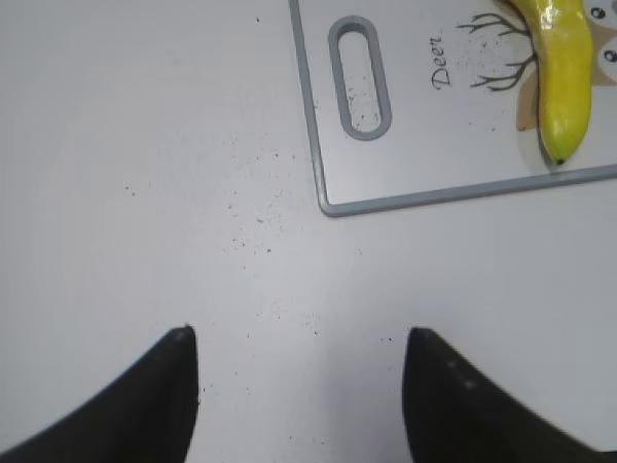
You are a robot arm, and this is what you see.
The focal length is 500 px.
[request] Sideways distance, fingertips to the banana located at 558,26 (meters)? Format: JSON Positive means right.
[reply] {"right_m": 0.190}
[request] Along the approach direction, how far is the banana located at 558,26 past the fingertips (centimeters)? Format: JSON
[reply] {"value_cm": 29.7}
